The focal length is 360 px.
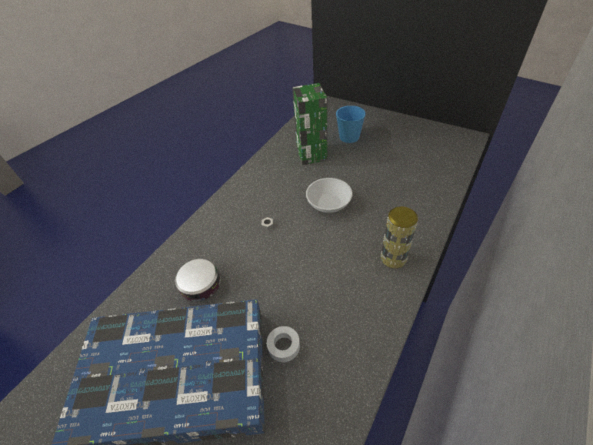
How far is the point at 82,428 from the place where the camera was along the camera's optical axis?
20.56 inches

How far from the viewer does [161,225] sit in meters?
2.166

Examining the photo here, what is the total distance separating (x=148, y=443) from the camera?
0.536 metres

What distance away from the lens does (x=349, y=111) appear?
1.029m

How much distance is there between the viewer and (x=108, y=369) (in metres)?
0.578

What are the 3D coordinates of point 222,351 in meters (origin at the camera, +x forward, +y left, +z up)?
(0.586, 0.120, -0.210)

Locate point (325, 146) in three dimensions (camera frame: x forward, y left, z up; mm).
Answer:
(950, -78, 199)

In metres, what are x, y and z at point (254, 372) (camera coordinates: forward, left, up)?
(0.560, 0.064, -0.233)

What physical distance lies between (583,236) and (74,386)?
27.48 inches

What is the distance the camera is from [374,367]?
0.607 m

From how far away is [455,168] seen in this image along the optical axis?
93.0 centimetres

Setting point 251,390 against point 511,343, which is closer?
point 511,343

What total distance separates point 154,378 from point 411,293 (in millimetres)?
475

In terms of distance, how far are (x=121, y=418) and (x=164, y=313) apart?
0.170 metres

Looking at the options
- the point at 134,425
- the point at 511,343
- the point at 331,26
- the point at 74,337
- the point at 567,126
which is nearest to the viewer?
the point at 511,343

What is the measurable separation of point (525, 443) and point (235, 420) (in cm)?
37.3

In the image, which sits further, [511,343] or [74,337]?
[74,337]

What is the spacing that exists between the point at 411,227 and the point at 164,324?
1.529 ft

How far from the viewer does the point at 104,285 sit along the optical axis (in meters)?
1.900

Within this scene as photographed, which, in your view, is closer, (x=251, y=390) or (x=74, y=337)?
(x=251, y=390)

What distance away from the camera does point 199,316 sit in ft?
2.073

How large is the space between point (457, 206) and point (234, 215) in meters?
0.527

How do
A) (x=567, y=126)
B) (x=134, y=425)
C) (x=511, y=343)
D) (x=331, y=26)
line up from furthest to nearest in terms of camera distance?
(x=331, y=26), (x=567, y=126), (x=134, y=425), (x=511, y=343)
